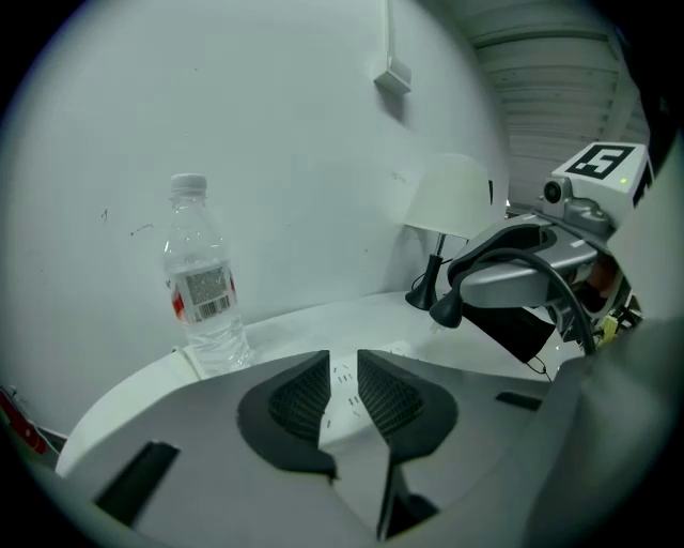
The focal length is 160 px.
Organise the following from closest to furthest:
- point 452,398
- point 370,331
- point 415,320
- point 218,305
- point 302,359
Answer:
point 452,398 → point 302,359 → point 218,305 → point 370,331 → point 415,320

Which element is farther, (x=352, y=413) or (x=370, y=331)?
(x=370, y=331)

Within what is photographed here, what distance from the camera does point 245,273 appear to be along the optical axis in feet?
0.81

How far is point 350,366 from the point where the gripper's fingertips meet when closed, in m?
0.09

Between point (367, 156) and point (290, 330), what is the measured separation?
1.219 ft

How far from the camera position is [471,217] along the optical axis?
24.5 cm

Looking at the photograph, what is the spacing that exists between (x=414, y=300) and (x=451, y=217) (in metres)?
0.22

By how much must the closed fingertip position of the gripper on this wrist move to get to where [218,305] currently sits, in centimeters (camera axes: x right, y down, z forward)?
(-11.6, -2.6, 1.0)

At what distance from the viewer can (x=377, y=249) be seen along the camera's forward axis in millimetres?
391

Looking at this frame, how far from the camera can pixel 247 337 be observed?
0.23 m

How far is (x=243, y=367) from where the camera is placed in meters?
0.16

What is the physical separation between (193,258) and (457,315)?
207 mm

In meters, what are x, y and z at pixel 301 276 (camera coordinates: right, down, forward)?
(-0.077, 0.005, 0.307)

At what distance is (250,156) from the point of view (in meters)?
0.19

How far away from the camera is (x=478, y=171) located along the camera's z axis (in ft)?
0.75

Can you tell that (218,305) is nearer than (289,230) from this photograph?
Yes

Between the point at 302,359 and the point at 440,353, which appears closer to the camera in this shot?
the point at 302,359

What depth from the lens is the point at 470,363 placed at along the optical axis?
21.0 cm

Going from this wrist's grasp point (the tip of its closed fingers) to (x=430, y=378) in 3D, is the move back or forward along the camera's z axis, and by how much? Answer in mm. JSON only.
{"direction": "back", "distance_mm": 45}

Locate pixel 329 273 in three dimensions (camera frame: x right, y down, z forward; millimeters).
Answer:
(-26, -1, 340)

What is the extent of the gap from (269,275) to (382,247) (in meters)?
0.27

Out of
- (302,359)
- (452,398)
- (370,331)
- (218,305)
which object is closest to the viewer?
(452,398)

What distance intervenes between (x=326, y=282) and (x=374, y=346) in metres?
0.16

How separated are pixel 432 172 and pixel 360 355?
0.36 meters

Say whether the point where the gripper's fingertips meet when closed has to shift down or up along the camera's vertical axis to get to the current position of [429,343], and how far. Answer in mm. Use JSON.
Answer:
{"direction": "down", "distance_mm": 74}

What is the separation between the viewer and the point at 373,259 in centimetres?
39.5

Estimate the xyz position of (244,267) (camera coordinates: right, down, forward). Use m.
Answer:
(-0.162, -0.012, 0.243)
